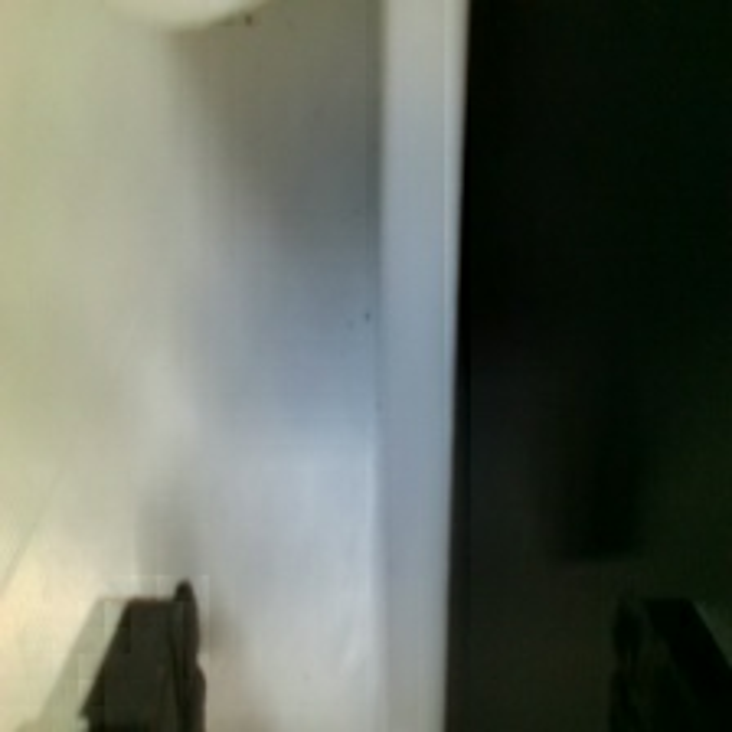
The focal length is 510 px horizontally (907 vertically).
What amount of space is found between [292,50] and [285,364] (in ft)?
0.09

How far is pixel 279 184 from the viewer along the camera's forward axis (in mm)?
79

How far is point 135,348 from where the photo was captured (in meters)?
0.08

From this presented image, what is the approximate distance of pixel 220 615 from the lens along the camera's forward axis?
0.09m

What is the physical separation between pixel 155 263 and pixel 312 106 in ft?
0.09

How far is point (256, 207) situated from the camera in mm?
80

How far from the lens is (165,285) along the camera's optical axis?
3.22 inches

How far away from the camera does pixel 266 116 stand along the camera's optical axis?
7.7 centimetres

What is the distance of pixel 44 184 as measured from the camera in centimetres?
7.8

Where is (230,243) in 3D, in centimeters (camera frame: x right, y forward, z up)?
(-2.2, 8.1, 1.0)

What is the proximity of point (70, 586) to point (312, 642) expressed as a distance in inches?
1.70

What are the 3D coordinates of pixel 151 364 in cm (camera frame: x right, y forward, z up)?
(-3.6, 8.4, 0.0)

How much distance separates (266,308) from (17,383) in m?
0.04

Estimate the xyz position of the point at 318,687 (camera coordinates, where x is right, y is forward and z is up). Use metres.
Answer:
(-0.010, 0.098, -0.035)

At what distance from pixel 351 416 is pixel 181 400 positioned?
2.8 cm

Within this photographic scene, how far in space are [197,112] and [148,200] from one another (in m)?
0.01

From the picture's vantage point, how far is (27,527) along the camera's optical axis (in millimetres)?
90

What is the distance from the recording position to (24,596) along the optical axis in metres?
0.09
